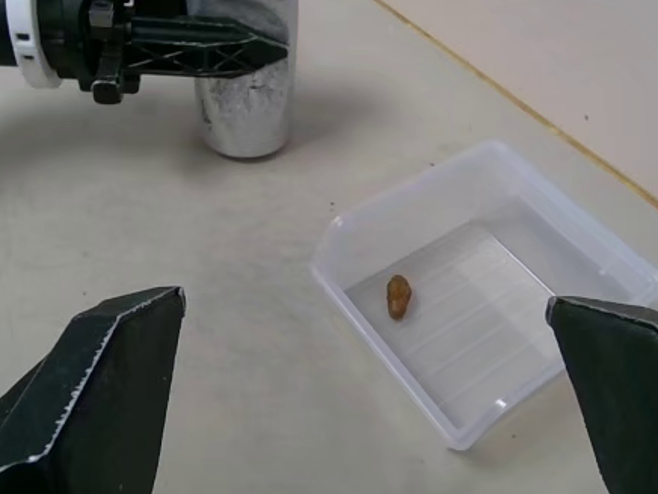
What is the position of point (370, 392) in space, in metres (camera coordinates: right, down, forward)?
(0.017, 0.059, 0.244)

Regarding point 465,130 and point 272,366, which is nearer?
point 272,366

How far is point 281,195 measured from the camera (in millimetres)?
309

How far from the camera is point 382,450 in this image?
0.748ft

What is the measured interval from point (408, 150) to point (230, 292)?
0.13 m

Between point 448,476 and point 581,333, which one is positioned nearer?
point 581,333

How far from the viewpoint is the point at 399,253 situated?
0.29m

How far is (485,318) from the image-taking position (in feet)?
0.88

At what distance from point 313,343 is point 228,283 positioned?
5.0 centimetres

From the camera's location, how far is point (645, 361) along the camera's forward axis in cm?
7.7

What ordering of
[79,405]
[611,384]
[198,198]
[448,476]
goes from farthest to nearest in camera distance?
[198,198] → [448,476] → [611,384] → [79,405]

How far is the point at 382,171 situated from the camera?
32.0 cm

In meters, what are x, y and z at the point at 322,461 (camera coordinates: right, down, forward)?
(-0.003, 0.081, 0.224)

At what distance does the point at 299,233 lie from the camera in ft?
0.96

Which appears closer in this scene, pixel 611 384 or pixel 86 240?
pixel 611 384

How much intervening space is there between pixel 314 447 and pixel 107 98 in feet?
0.58

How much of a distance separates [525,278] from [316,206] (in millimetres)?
108

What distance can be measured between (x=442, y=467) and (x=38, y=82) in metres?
0.24

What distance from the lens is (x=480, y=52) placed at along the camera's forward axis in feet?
1.29

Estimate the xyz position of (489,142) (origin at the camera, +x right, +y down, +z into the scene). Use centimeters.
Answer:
(8.8, -5.7, 33.1)

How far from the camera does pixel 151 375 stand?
8.6cm

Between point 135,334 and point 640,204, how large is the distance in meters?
0.30

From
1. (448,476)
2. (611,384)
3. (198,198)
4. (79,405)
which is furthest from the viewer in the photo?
(198,198)
